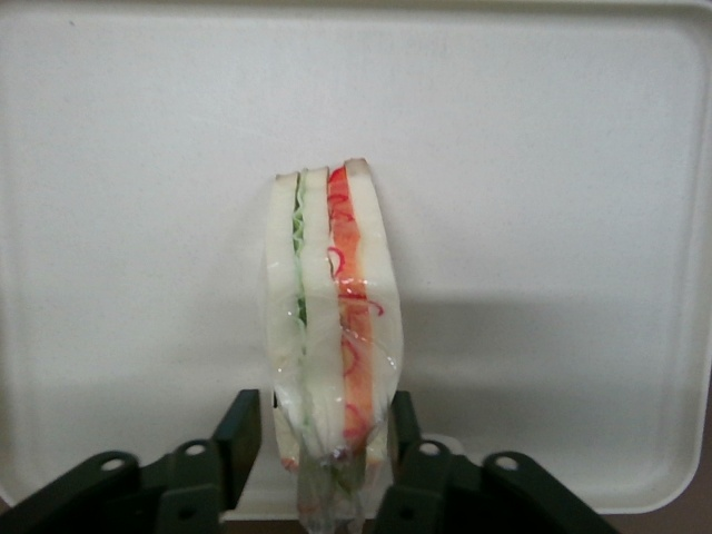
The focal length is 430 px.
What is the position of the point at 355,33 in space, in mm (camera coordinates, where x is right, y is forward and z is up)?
(-2, 207, 115)

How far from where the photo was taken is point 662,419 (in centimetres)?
23.9

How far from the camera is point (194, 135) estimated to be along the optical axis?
21.1 centimetres

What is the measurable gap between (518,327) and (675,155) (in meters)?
0.118

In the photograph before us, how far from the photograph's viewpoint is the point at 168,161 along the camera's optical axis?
213 millimetres

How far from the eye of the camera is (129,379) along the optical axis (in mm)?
227

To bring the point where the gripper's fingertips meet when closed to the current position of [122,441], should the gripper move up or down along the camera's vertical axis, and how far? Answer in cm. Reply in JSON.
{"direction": "down", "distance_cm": 3.9}

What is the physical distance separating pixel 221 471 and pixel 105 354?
0.149 m

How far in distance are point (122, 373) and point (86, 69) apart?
0.152 m

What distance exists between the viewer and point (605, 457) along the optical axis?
241 millimetres

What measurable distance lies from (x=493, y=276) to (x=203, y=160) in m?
0.159

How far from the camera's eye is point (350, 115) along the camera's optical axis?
212 mm

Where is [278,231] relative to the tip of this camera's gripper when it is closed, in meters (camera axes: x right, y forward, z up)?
(-0.021, 0.013, 0.069)

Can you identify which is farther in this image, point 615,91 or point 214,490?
point 615,91

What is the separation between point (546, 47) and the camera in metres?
0.210

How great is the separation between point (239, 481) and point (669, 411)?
23.6cm

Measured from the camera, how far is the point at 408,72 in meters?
0.210

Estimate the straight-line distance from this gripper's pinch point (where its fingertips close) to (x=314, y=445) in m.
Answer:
0.024

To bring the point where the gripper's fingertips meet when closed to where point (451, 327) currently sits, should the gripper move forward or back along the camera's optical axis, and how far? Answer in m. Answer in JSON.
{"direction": "forward", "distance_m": 0.065}

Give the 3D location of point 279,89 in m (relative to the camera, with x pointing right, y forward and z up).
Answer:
(-0.039, 0.210, 0.089)

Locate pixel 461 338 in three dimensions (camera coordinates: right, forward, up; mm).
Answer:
(54, 229, -35)

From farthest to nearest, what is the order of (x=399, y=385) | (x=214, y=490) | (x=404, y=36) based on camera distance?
(x=399, y=385) > (x=404, y=36) > (x=214, y=490)

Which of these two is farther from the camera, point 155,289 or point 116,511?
point 155,289

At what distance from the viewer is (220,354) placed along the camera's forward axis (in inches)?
8.93

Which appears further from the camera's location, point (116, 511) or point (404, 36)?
point (404, 36)

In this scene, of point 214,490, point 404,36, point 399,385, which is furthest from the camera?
point 399,385

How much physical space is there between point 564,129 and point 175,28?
0.196 metres
